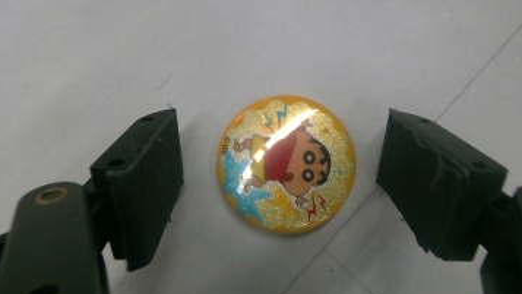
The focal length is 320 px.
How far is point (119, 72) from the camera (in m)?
0.109
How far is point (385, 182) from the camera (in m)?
0.093
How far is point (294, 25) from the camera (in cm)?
11.0
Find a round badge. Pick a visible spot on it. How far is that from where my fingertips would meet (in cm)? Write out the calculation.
Where the fingertips would meet: pixel (274, 148), depth ≈ 10.8 cm
Round badge: pixel (284, 151), depth ≈ 9.9 cm
Ahead = object depth − fingertip depth = 9.9 − 10.8 = -0.9 cm
Right of the fingertips ≈ 0.3 cm
Down from the fingertips ≈ 0.1 cm
Total distance = √(ahead² + right² + down²) = √((-0.9)² + 0.3² + 0.1²) = 1.0 cm
